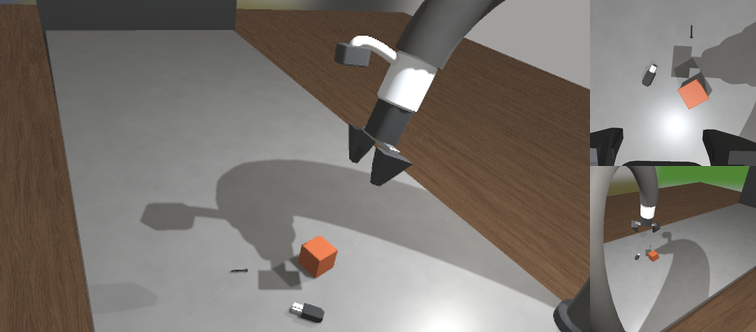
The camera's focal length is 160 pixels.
How far off is the bolt at column 691, row 32 from the block at column 693, row 93?
a: 5.2 in
b: 3.1 in
c: 15.2 in
d: 8.9 in

a

Find the distance between pixel column 615, row 162 and the plug at column 649, row 76.
a: 3.0 in
b: 5.0 in
c: 8.5 in

c

In this photo, does the block at column 693, row 93 lie less than 9 in from the point the shot was taken from?
a: Yes
b: No

b

camera to the plug at column 649, row 76 distance pls
a: 24.4 in
b: 13.6 in

b

How far away does the bolt at column 691, row 32 sit from the point where this was shot?
a: 20.6 in
b: 13.5 in

b

How distant is pixel column 670, row 95 from pixel column 739, row 21?
a: 8.1 in
b: 13.1 in

a

What's the range from the camera to pixel column 619, row 110?
a: 9.1 in
b: 5.8 in
c: 3.7 in
d: 14.5 in

d

Find the depth of pixel column 670, row 95.
a: 46.1 in
b: 13.8 in
c: 30.9 in
d: 20.6 in

b

